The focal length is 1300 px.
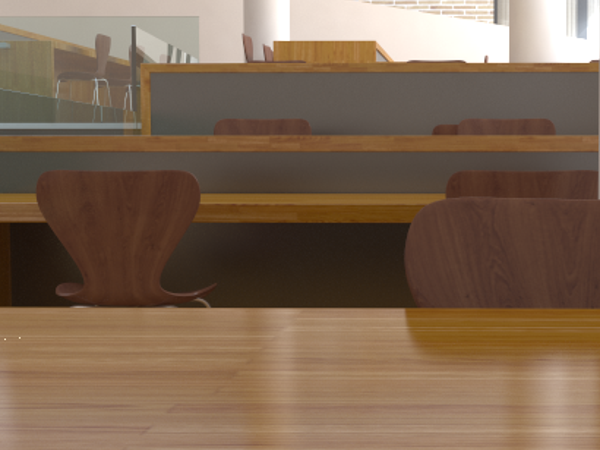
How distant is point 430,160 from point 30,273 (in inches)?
51.2

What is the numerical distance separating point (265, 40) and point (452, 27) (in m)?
2.55

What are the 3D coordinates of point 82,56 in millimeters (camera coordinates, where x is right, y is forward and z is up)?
(-1563, 9674, 1221)

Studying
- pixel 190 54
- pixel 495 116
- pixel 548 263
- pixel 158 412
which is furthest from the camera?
pixel 190 54

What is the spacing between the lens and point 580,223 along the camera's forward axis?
49.1 inches

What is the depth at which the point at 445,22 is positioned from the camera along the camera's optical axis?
1372 centimetres

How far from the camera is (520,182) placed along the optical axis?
9.81ft

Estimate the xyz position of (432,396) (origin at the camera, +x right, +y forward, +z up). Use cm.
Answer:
(7, 67, -9)

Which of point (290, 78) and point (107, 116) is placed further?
point (290, 78)

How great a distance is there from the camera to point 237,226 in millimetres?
4074

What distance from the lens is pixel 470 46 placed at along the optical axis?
13.7m

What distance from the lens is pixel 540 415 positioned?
2.03 feet

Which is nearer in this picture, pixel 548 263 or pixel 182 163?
pixel 548 263

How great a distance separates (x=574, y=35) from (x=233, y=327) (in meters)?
13.3

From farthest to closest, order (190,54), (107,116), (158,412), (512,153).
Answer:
(190,54) → (107,116) → (512,153) → (158,412)

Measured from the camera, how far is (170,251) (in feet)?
10.3

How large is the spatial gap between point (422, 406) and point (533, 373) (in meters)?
0.12

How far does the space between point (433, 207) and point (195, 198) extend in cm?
190

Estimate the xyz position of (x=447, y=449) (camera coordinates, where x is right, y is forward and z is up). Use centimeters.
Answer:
(6, 55, -10)

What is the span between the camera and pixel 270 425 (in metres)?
0.61

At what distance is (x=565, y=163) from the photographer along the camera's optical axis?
3.98 m

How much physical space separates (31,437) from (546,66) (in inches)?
250

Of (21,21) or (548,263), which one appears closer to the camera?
(548,263)
